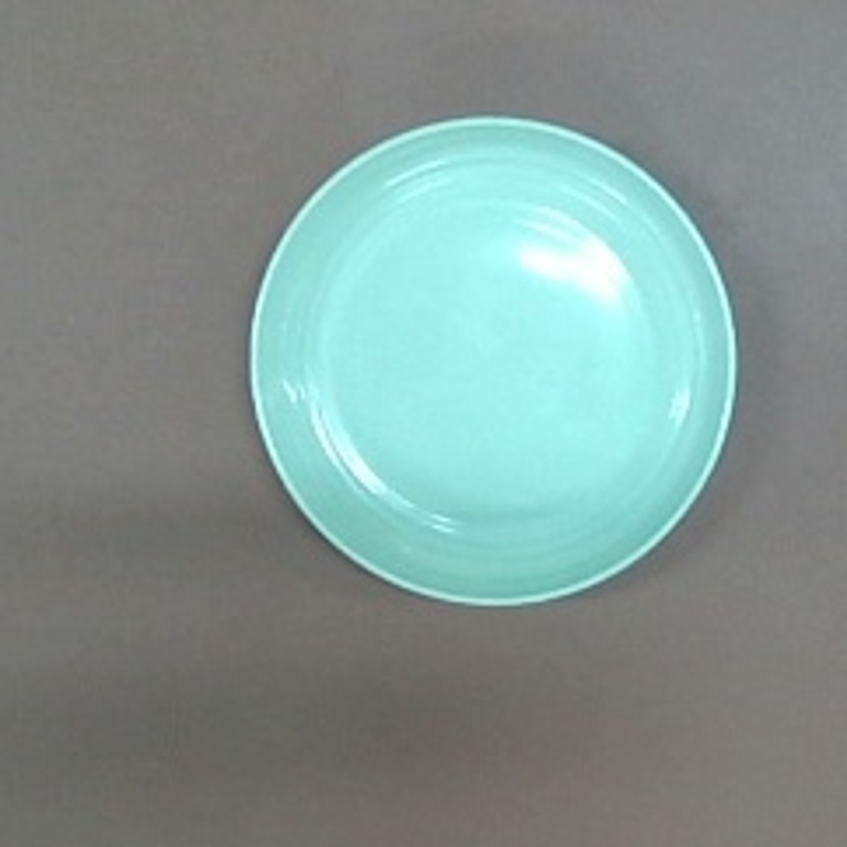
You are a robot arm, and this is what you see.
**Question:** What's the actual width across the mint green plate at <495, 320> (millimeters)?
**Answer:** 196 mm

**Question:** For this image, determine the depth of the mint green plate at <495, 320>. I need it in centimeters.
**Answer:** 57.1 cm

